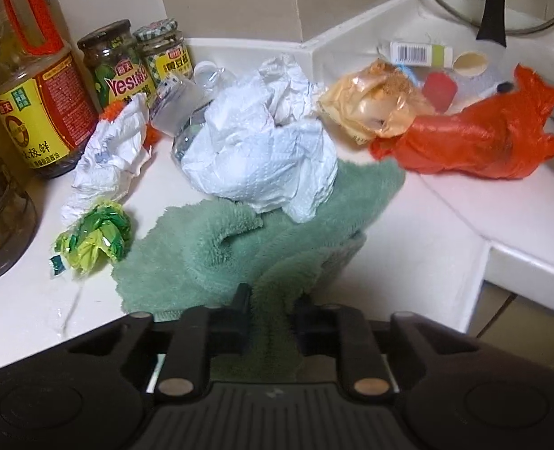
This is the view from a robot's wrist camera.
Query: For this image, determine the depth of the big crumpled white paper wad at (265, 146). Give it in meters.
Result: It's roughly 0.186 meters from the lens.
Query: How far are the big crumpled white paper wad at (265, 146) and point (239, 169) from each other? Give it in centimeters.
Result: Looks like 2.0 centimeters.
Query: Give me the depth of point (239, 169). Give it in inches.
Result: It's about 7.3 inches away.
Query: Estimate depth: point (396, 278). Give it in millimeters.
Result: Somewhere near 187 millimeters.
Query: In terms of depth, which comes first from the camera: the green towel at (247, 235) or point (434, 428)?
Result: Point (434, 428) sits closer.
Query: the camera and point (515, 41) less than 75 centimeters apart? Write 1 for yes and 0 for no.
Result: 1
